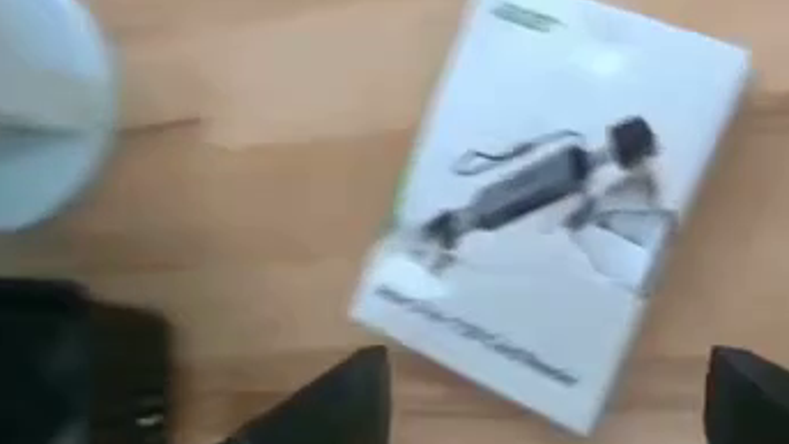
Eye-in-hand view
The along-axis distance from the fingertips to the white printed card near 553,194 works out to 12.2 cm.
